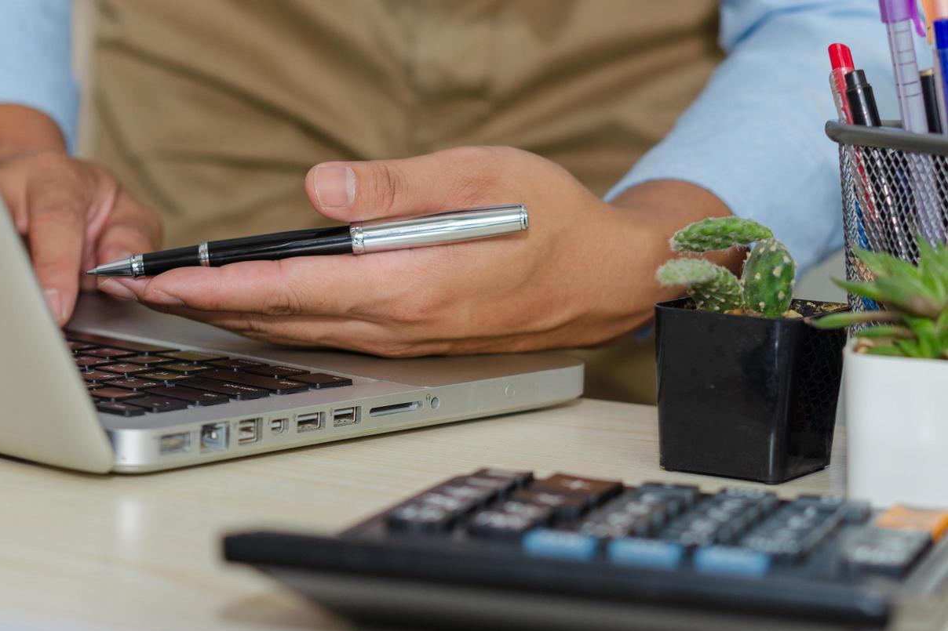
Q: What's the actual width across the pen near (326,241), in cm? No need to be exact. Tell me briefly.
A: Probably around 1 cm.
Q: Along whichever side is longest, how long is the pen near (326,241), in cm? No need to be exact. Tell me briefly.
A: Best guess, 16 cm.
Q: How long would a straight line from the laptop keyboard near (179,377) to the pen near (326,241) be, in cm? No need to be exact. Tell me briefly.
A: 8 cm or so.
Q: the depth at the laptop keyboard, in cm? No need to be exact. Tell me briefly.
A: Depth: 64 cm.
